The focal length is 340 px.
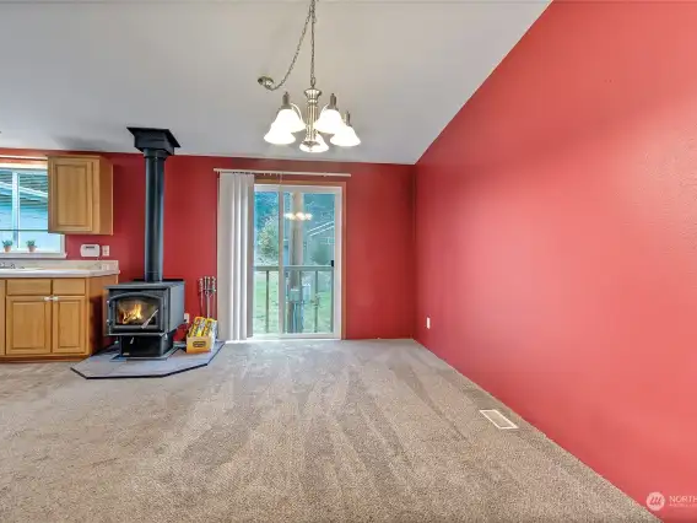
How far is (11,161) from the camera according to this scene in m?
3.99

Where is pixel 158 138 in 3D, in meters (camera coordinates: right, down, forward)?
(-2.04, -1.33, 3.62)

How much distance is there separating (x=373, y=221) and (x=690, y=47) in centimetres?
346

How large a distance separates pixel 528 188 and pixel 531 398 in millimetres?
1370

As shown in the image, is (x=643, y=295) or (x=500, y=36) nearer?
(x=643, y=295)

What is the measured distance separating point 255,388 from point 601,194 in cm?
270

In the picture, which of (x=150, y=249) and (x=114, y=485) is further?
(x=150, y=249)

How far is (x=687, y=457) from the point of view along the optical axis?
51.8 inches

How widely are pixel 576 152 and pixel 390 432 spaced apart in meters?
1.93

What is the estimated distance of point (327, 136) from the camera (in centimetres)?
363

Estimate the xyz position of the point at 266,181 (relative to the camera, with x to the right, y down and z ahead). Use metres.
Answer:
(-1.06, -1.05, 4.39)

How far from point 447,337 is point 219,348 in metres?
2.61

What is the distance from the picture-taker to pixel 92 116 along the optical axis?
3222 millimetres

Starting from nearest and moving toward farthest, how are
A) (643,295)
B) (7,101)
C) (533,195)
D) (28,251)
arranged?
(643,295)
(533,195)
(7,101)
(28,251)

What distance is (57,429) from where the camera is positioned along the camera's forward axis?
211 centimetres

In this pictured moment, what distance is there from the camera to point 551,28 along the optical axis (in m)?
2.03

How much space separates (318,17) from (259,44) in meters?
0.48

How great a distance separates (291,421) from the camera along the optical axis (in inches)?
87.7

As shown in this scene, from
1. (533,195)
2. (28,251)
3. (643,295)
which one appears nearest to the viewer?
(643,295)

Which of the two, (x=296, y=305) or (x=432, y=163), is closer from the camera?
(x=432, y=163)

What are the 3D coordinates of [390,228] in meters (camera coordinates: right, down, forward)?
(0.58, -0.45, 4.66)

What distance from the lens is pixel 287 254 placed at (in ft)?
15.1

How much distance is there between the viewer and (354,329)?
459 cm
